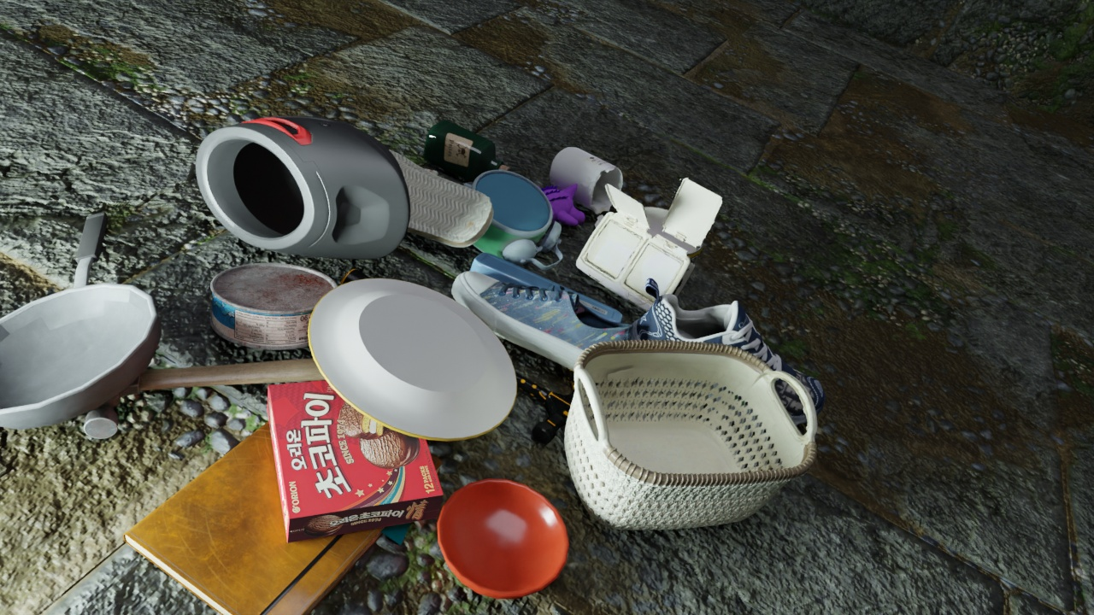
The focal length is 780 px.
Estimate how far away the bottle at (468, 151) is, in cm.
120.7
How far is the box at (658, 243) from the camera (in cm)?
104.0
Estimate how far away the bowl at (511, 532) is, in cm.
72.1
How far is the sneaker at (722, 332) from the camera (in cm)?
94.9
